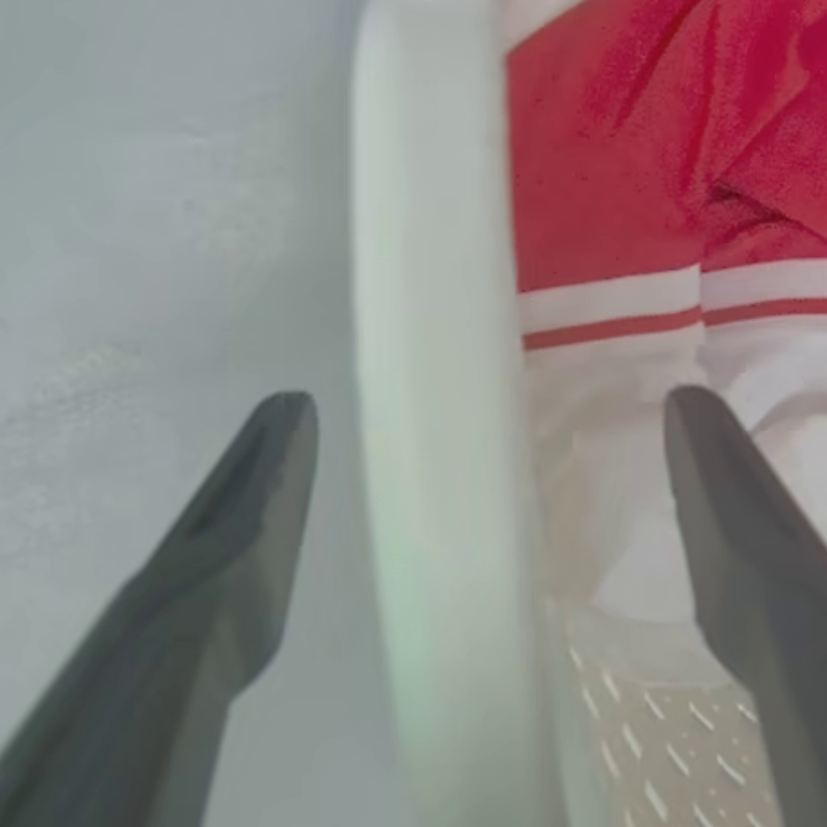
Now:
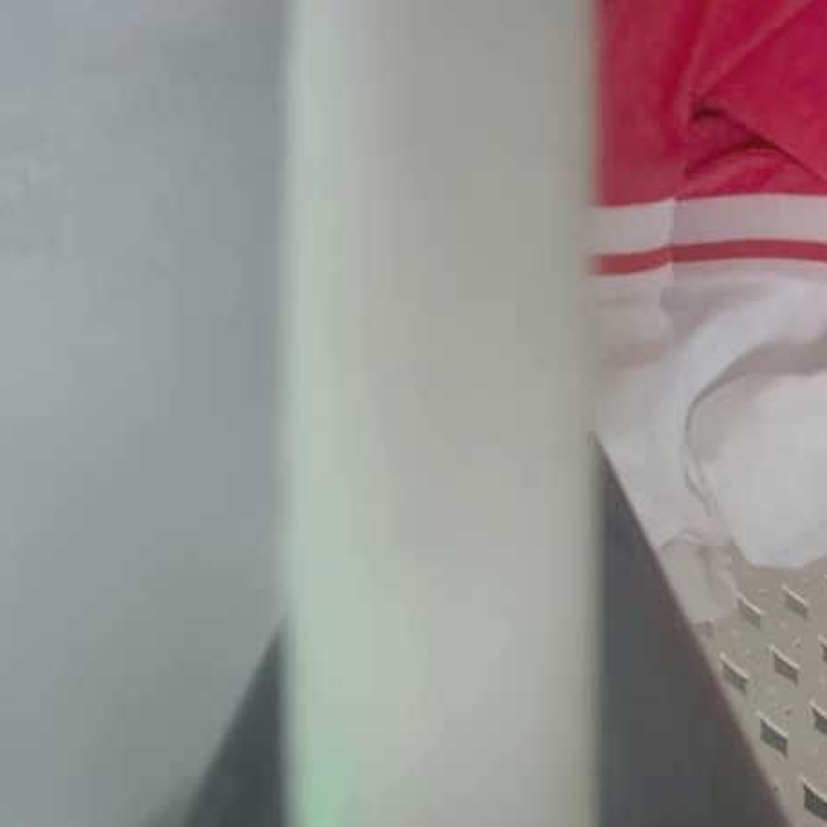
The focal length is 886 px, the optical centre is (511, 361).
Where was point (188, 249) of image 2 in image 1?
hidden
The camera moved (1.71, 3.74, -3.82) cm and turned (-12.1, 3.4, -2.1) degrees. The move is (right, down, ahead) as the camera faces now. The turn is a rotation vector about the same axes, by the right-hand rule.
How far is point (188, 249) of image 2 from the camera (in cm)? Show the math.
Match in image 1: hidden, so can't triangulate
Depth ≈ 26.0 cm
